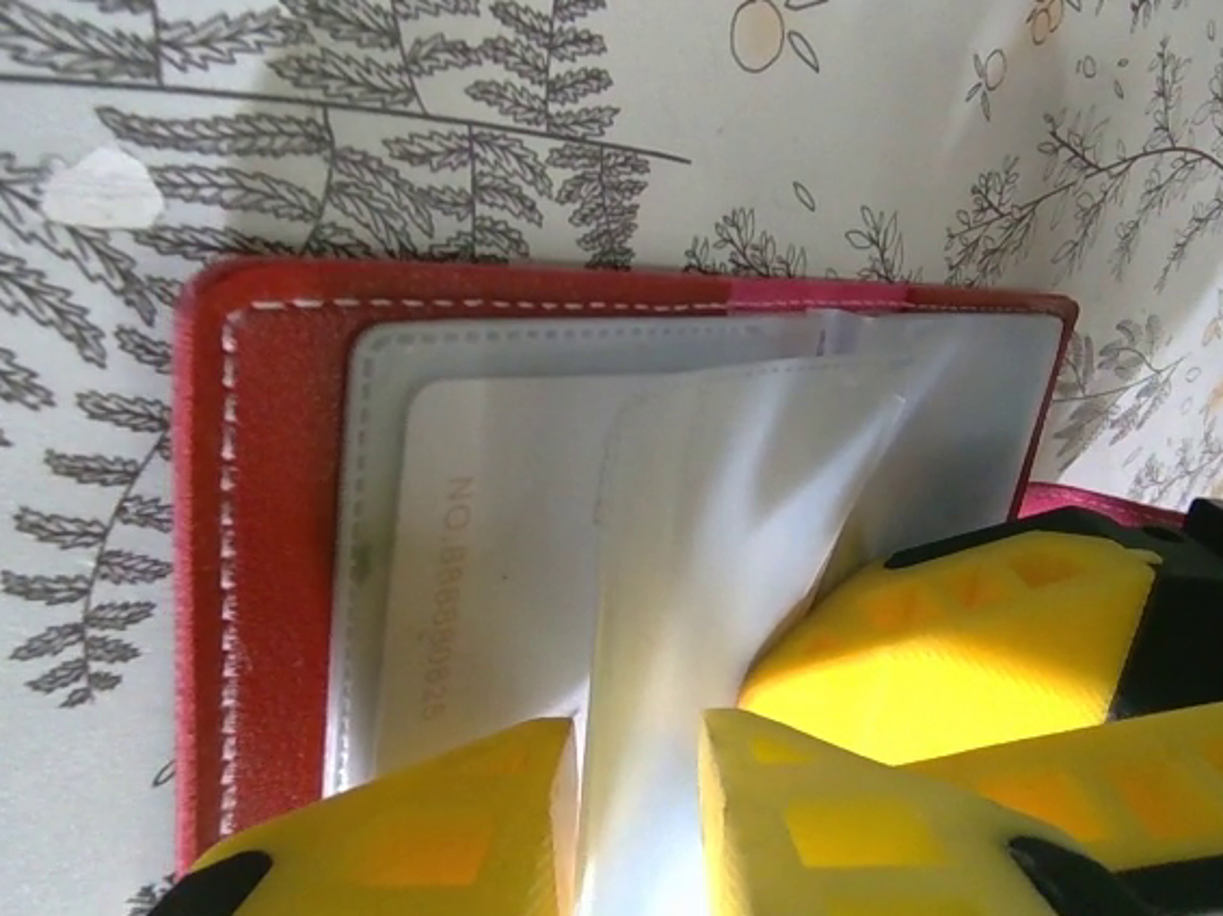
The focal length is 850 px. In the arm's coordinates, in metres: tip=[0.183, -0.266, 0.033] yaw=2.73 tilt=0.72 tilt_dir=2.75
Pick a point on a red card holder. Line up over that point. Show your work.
Red card holder: at (266, 327)
Spot straight below the gripper: (562, 690)
Gap right in the picture ~ -0.026 m
Gap up in the picture ~ 0.051 m
Picture right, in the arm's axes = (cos(yaw), sin(yaw)) = (cos(2.73), sin(2.73)) = (-0.916, 0.400)
Picture up, in the arm's axes = (-sin(yaw), cos(yaw)) = (-0.400, -0.916)
Move = gap right * picture right + gap up * picture up = -0.026 * (-0.916, 0.400) + 0.051 * (-0.400, -0.916) = (0.003, -0.057) m
New position = tip + move = (0.183, -0.266) + (0.003, -0.057) = (0.186, -0.323) m
Distance to move = sqrt(0.003**2 + (-0.057)**2) = 0.057 m
Lined up already (within 0.02 m)? 0.057 >= 0.02, so no
